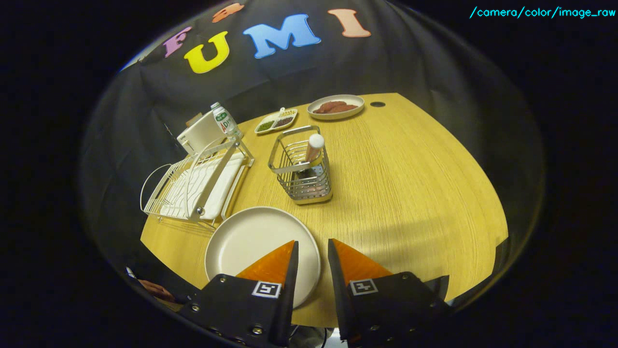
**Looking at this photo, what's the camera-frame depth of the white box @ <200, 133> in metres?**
Estimated at 0.465 m.

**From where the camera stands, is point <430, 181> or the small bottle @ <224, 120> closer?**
Point <430, 181> is nearer the lens.

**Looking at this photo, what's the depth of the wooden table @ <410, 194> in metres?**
Close to 0.218 m.

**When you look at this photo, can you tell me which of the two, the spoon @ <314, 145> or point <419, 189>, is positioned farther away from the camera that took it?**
Point <419, 189>, I'd say.

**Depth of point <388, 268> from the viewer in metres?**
Roughly 0.152 m.

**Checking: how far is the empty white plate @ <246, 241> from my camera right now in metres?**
The camera is 0.229 m from the empty white plate @ <246, 241>.

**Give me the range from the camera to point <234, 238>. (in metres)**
Maybe 0.238 m.

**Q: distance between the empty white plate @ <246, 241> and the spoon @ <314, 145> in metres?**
My estimate is 0.211 m.

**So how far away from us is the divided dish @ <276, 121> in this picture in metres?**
Depth: 0.545 m.

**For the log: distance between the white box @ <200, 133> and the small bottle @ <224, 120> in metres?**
About 0.115 m, straight-line.

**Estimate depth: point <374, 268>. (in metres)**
About 0.085 m from the camera.

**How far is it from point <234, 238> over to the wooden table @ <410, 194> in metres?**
Looks like 0.309 m.

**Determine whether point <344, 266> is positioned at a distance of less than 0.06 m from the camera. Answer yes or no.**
No

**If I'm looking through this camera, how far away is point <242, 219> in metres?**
It's 0.252 m away.

